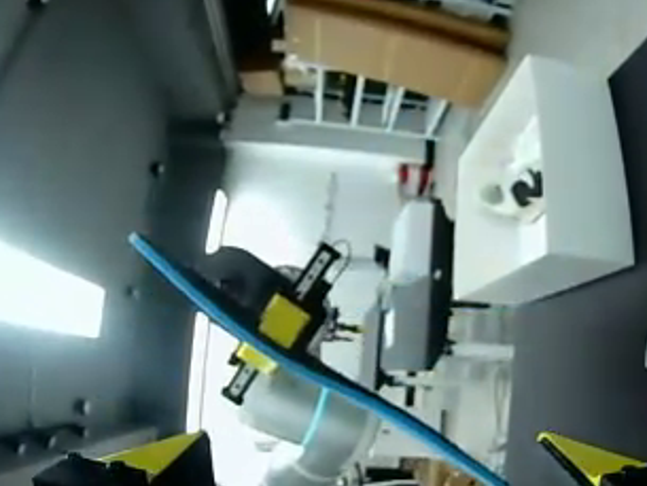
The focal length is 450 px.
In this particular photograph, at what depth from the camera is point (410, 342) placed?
6.412ft

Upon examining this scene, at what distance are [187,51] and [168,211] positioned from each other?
6.352ft

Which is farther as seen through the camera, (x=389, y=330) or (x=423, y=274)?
(x=389, y=330)

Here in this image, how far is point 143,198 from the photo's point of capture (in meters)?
4.926

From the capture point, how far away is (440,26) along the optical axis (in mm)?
3181

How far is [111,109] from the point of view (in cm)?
382.7

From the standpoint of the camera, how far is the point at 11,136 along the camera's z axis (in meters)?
2.477

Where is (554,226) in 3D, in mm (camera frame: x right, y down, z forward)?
(273, -24, 484)

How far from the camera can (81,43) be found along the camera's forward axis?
3026 mm

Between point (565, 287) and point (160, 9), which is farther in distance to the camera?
point (160, 9)

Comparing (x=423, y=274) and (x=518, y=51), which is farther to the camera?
(x=518, y=51)

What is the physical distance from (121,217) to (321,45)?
8.714 ft

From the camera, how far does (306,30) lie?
3.427 m

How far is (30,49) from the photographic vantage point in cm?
242.7

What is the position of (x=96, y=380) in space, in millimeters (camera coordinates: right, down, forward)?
(-2306, 1306, 3942)

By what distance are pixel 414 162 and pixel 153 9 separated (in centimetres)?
348.1

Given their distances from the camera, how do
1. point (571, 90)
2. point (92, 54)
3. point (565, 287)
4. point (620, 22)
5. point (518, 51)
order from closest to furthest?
point (571, 90) → point (565, 287) → point (620, 22) → point (518, 51) → point (92, 54)

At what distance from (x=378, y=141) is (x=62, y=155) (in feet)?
11.955

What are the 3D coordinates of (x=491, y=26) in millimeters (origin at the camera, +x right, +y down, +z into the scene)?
(1282, -1772, 3138)

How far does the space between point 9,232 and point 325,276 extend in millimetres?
3186

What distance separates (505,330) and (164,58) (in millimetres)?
4117

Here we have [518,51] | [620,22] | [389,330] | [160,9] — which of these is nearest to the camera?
[620,22]

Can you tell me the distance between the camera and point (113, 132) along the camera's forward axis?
12.989 ft
